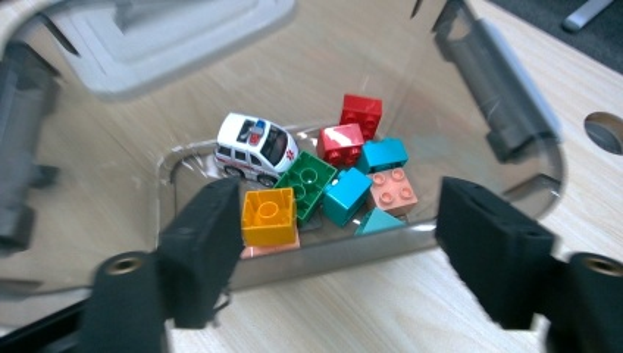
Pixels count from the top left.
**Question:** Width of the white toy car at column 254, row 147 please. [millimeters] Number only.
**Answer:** 59

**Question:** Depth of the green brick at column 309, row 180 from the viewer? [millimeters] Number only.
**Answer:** 243

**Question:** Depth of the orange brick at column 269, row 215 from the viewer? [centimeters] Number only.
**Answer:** 20.6

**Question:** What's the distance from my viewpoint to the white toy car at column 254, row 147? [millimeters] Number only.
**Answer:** 230

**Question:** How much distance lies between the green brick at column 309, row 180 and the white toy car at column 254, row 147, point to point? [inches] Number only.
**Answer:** 1.9

